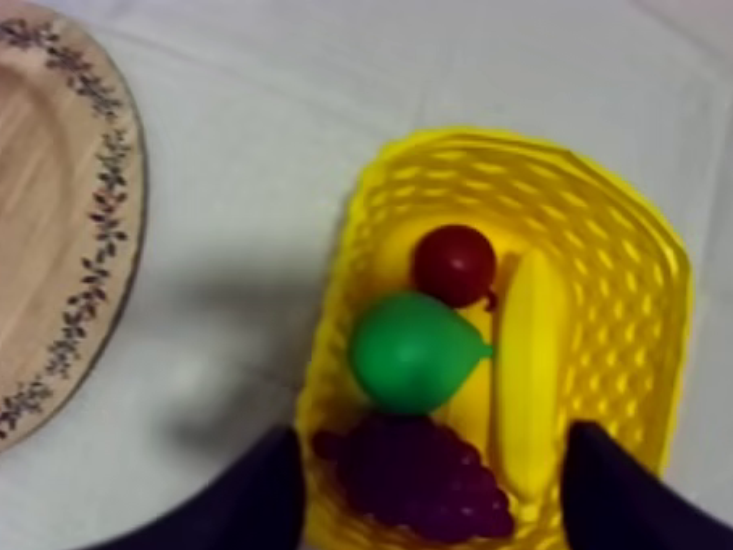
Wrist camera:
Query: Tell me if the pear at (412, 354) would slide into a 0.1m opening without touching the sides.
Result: Yep
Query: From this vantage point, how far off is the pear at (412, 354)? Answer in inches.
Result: 12.0in
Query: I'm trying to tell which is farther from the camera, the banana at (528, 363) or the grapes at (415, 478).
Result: The banana
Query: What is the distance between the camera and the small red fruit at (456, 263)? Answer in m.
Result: 0.334m
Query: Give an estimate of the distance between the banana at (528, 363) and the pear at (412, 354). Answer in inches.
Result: 3.1in
